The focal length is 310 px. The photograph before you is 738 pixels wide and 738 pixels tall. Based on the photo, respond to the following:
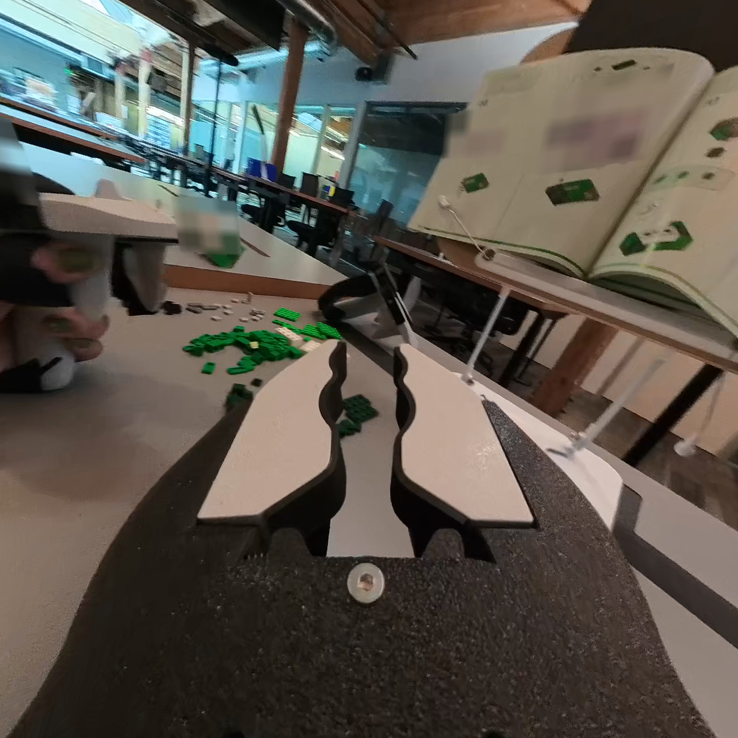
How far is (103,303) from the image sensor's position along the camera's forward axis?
0.164 m

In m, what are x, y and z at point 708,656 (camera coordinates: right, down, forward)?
(0.201, 0.170, 0.183)

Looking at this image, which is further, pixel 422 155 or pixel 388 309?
pixel 422 155

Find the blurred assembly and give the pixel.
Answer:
(217, 251)

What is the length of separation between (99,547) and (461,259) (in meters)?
0.345

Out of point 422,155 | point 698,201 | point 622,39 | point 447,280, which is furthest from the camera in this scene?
point 422,155

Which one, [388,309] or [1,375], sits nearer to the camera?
[1,375]

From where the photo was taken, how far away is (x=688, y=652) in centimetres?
18.2

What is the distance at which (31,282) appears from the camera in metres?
0.145

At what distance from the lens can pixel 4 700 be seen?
95 millimetres

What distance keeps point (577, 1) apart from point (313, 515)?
488.2 cm

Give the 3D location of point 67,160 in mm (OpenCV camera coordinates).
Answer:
(-875, -603, 897)

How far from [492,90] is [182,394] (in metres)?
0.416

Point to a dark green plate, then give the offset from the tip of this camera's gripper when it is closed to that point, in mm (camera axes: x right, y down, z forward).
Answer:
[359,407], offset (-9, 47, 152)

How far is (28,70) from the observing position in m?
4.087

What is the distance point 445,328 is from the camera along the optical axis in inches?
137.25

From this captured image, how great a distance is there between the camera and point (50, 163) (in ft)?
2.537

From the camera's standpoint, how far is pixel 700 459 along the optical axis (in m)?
2.440

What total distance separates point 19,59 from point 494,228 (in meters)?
7.264
